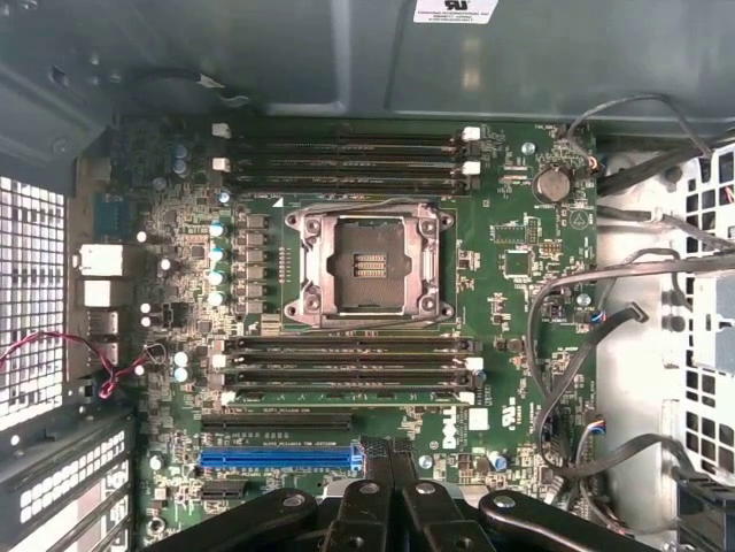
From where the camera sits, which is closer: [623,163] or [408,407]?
[408,407]

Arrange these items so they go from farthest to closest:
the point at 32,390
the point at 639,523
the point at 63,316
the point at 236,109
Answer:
the point at 639,523
the point at 236,109
the point at 63,316
the point at 32,390

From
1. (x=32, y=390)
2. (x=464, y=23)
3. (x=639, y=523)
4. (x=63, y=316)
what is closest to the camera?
(x=464, y=23)

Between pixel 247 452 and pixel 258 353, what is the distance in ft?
0.20

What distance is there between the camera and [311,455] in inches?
10.68

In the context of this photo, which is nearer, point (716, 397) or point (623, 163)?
point (716, 397)

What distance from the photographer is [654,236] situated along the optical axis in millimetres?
306

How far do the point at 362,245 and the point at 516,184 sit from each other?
105 millimetres

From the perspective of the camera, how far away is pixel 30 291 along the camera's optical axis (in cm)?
21.5

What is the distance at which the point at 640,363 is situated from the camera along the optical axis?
11.86 inches

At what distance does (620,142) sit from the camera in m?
0.30

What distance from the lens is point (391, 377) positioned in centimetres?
27.8

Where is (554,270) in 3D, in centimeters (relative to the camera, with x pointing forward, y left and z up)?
(28.5, -11.9, 0.7)

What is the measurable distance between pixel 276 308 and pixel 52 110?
0.489 feet

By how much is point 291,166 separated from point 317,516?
0.727ft

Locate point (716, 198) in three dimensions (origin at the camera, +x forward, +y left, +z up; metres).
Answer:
(0.276, -0.216, 0.051)

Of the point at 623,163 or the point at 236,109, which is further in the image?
the point at 623,163

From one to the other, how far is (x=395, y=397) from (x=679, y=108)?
0.786 ft

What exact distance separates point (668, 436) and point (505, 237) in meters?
0.18

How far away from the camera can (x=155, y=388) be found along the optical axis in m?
0.28

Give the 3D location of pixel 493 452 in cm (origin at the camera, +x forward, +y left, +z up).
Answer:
(28.2, -7.9, -10.7)

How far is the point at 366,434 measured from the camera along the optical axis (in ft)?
0.92

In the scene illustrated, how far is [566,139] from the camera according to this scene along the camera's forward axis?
287mm
